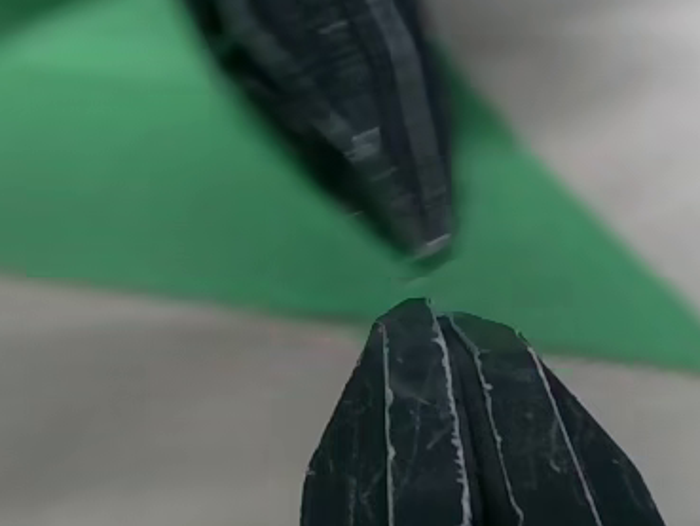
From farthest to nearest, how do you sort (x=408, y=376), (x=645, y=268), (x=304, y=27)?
(x=645, y=268) → (x=304, y=27) → (x=408, y=376)

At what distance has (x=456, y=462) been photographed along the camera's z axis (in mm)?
64

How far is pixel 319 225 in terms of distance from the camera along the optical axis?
4.54 inches

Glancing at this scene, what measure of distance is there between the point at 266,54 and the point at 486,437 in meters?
0.06

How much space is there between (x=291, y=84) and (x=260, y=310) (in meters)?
0.03

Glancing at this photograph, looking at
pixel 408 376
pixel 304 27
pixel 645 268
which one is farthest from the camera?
pixel 645 268

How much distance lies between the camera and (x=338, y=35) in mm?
100

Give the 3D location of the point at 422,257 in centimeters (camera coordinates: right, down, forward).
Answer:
(1.1, -0.1, 11.4)

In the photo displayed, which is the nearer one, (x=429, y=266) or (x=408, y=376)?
(x=408, y=376)

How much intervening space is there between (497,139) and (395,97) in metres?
0.04

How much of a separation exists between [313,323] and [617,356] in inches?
1.87

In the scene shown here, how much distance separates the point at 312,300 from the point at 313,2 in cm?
4.2

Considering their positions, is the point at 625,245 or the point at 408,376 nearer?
the point at 408,376

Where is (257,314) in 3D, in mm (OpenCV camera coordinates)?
(-13, 7, 106)

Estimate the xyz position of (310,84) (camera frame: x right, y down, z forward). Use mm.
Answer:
(-5, -24, 99)

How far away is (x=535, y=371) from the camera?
76 millimetres

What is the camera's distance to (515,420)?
6.8 cm

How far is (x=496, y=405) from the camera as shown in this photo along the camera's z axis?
2.76 inches

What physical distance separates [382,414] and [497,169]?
2.78 inches

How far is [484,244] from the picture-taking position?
0.388ft

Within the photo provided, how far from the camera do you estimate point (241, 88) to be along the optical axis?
0.11 meters

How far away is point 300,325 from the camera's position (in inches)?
4.19

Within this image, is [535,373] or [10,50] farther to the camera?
[10,50]
